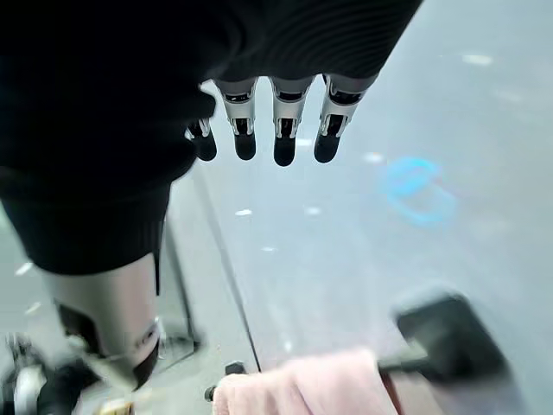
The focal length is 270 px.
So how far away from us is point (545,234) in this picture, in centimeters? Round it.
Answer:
22 centimeters
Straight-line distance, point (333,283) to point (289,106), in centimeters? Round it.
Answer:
31 centimeters
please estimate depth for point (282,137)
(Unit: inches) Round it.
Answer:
7 inches
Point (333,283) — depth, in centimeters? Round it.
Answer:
40 centimeters
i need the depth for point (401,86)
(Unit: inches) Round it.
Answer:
13 inches
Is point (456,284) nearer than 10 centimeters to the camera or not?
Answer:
no
